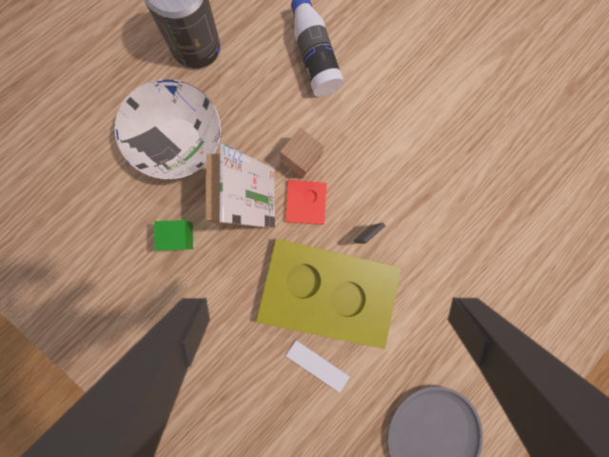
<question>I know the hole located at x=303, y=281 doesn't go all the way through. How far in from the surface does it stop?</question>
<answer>0.5 inches</answer>
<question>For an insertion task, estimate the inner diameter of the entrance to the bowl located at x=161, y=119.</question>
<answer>5.3 inches</answer>
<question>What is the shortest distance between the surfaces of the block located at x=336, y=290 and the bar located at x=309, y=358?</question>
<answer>0.7 inches</answer>
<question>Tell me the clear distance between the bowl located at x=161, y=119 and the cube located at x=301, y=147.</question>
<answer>3.3 inches</answer>
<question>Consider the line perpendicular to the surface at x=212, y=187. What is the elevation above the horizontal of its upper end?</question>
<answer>90°</answer>
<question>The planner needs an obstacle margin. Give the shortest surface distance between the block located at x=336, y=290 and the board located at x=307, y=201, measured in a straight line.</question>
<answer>1.1 inches</answer>
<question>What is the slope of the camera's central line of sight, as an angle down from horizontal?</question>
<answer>83°</answer>
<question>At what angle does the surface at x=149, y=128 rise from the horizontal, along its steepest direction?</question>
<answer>43°</answer>
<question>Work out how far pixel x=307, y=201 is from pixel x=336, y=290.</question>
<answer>5.5 inches</answer>
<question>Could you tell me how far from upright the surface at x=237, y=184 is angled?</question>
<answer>27°</answer>
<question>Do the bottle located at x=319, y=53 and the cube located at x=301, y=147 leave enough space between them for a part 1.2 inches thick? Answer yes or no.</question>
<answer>Yes</answer>
